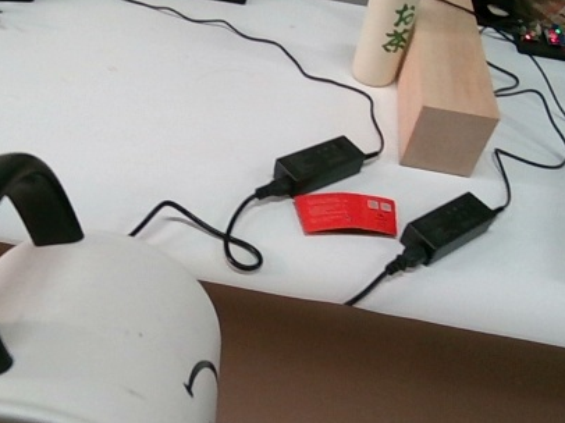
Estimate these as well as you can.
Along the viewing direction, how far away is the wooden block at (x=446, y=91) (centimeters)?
67.2 centimeters
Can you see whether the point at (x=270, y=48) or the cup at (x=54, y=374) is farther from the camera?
the point at (x=270, y=48)
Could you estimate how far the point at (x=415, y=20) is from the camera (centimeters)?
79.1 centimeters
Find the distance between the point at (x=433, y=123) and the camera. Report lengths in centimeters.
66.2 centimeters
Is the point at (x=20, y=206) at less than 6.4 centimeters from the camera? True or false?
false
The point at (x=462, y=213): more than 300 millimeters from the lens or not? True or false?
true
